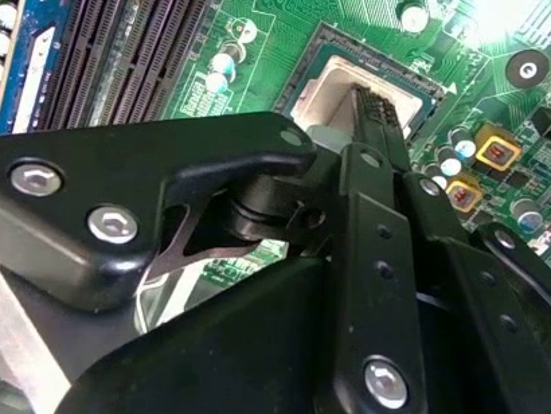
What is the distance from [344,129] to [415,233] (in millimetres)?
51

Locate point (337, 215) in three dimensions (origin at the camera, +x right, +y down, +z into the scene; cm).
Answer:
(1.2, 0.2, 9.8)

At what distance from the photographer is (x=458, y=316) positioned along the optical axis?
0.284ft

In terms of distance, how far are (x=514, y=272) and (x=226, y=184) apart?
0.06 meters

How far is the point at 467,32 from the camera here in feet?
0.46

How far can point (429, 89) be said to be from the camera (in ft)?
0.49

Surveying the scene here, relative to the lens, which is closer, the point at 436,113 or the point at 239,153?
the point at 239,153

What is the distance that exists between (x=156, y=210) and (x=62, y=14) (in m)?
0.09

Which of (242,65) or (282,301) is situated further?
(242,65)

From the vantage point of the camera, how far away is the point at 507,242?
0.12 metres

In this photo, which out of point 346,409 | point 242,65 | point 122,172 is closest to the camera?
point 346,409

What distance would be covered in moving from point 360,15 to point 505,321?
92mm

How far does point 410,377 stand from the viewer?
0.222 ft

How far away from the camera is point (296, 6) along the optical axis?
142mm

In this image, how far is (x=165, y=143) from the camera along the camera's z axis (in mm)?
93

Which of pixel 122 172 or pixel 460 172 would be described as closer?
pixel 122 172

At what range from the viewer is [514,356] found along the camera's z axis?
0.08 meters

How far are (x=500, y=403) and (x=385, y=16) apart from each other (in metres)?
0.10

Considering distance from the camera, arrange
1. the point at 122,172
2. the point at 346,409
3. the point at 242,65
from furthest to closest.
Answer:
1. the point at 242,65
2. the point at 122,172
3. the point at 346,409

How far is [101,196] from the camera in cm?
7.7

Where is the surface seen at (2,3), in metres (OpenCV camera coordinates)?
(-0.071, -0.053, 0.139)

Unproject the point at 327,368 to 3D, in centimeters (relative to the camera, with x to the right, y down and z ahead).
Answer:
(0.6, 2.0, 6.7)
